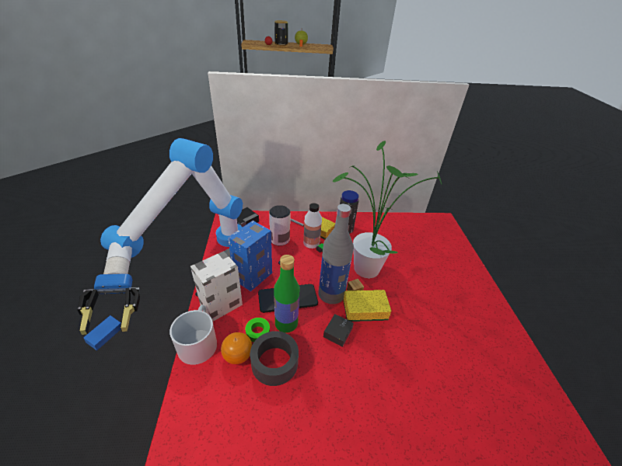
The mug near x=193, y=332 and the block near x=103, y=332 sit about 19.5 cm from each other.
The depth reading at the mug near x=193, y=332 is 81.4 cm.
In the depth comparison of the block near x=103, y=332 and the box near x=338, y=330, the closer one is the block.
